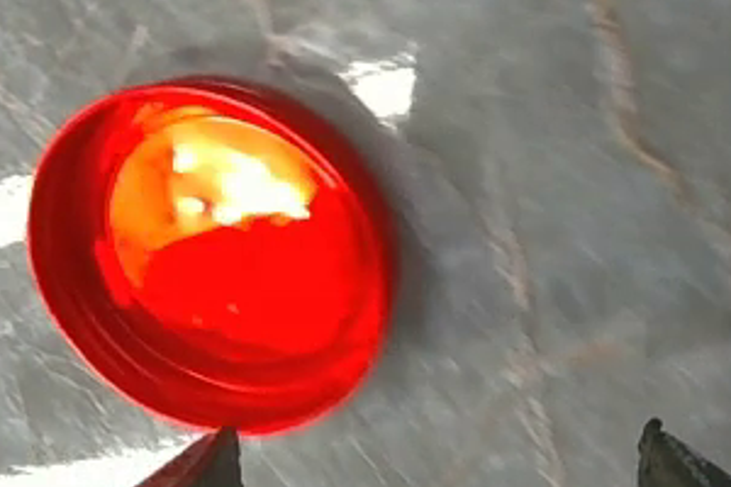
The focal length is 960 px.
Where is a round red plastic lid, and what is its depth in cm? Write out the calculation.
Pixel: (208, 230)
Edges: (27, 234), (393, 272)
Apparent size = √((393 - 27)² + (272 - 234)²) = 368 px
Actual size ≈ 6.4 cm
Distance from the camera = focal length · actual size / apparent size = 960 · 6.4 / 368 = 16.7 cm
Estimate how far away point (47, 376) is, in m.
0.20
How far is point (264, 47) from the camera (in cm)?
15.2
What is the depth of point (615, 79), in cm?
14.3
